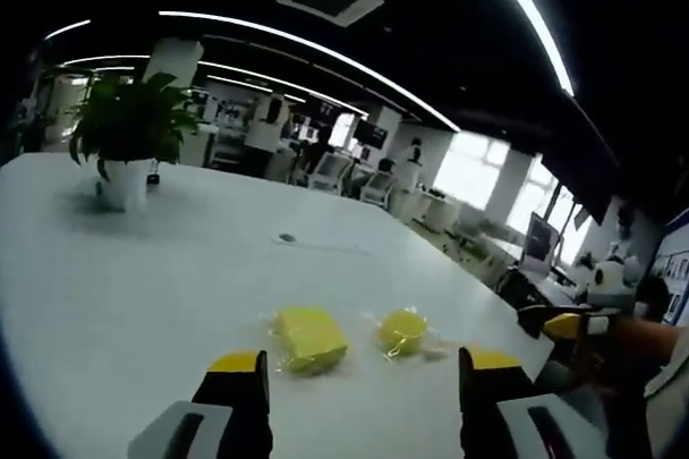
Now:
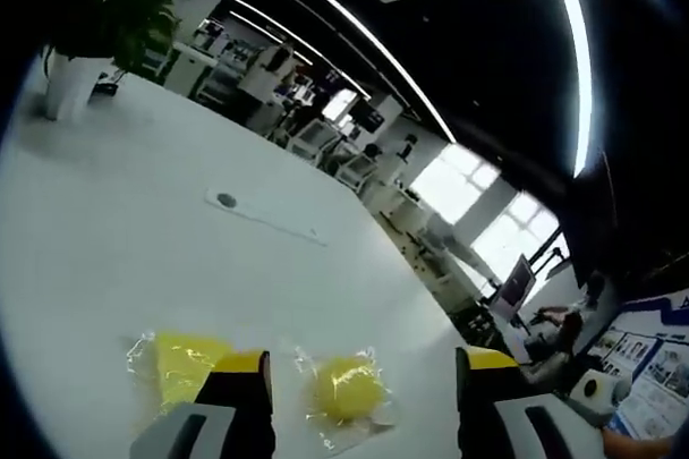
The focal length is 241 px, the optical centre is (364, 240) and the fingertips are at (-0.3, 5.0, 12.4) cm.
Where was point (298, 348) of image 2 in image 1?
[366, 313]
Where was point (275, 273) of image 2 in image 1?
[338, 275]
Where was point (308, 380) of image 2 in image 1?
[374, 328]
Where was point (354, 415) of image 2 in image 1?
[409, 347]
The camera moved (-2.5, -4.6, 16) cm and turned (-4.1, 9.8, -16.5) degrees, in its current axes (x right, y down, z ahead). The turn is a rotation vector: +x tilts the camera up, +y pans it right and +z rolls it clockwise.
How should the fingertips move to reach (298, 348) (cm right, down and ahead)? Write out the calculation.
In image 1: (366, 313)
Lens distortion: too large to triangulate
Depth ≈ 26.9 cm
Right of the camera ≈ -8.3 cm
Down from the camera ≈ 13.5 cm
From the fingertips = (right, down, depth) - fingertips = (-8.3, 13.5, 26.9) - (-0.3, 5.0, 12.4) = (-8.0, 8.5, 14.5) cm
Would the fingertips close on that exact spot? no
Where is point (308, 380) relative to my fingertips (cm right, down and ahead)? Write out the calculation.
In image 1: (374, 328)
Lens distortion: too large to triangulate
Depth ≈ 24.0 cm
Right of the camera ≈ -6.5 cm
Down from the camera ≈ 16.3 cm
From the fingertips = (right, down, depth) - fingertips = (-6.5, 16.3, 24.0) - (-0.3, 5.0, 12.4) = (-6.2, 11.3, 11.6) cm
Would the fingertips close on that exact spot? no
